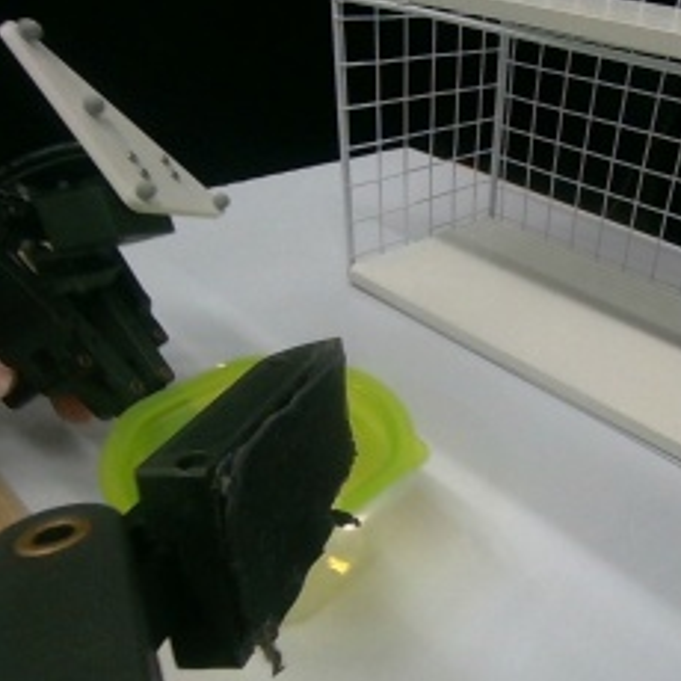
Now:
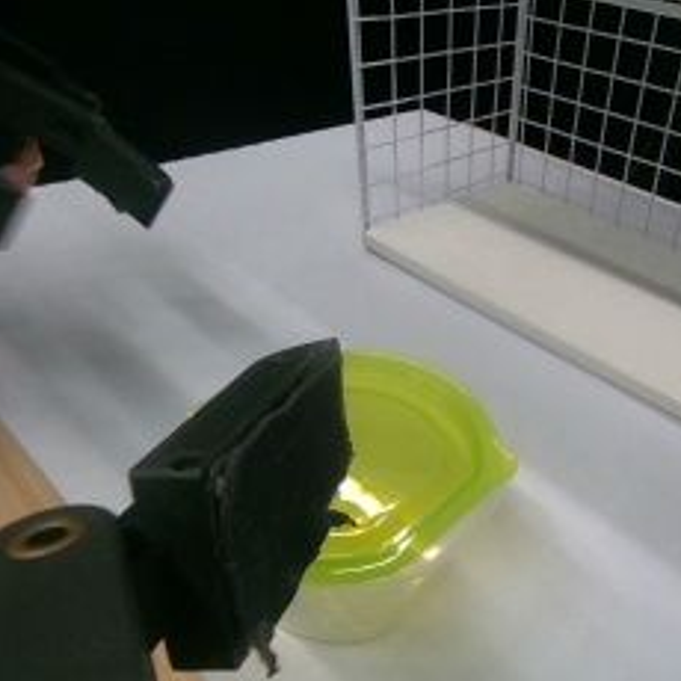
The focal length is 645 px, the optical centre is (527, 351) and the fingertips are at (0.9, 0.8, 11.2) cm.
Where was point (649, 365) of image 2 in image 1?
[627, 395]
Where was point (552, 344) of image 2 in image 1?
[532, 375]
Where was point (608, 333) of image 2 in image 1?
[587, 363]
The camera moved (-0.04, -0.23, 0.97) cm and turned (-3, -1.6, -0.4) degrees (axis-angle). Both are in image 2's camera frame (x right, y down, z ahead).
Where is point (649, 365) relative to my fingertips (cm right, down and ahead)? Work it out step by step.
Match in image 1: (627, 395)
Lens distortion: small
Without the rotation = (627, 395) rotated by (3, 1.6, 0.4) degrees = (645, 362)
Parallax in x = 645 − 649 = -4 px, too small to triangulate
Depth by eye ≈ 35.4 cm
Right of the camera = (x − centre x) × depth / focal length = (649 − 527) × 35.4 / 645 = 6.7 cm
Down from the camera = (y − centre y) × depth / focal length = (365 − 351) × 35.4 / 645 = 0.8 cm
From the fingertips = (right, down, depth) − fingertips = (6.7, 0.8, 35.4) − (0.9, 0.8, 11.2) = (5.8, 0.0, 24.2) cm
Is that point where the fingertips would close? no
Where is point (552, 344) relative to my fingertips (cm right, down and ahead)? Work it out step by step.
Match in image 1: (532, 375)
Lens distortion: small
Without the rotation = (532, 375) rotated by (3, 1.6, 0.4) degrees = (550, 341)
Parallax in y = 341 − 344 = -3 px, too small to triangulate
Depth by eye ≈ 37.3 cm
Right of the camera = (x − centre x) × depth / focal length = (552 − 527) × 37.3 / 645 = 1.4 cm
Down from the camera = (y − centre y) × depth / focal length = (344 − 351) × 37.3 / 645 = -0.4 cm
From the fingertips = (right, down, depth) − fingertips = (1.4, -0.4, 37.3) − (0.9, 0.8, 11.2) = (0.5, -1.2, 26.1) cm
Is that point where the fingertips would close? no
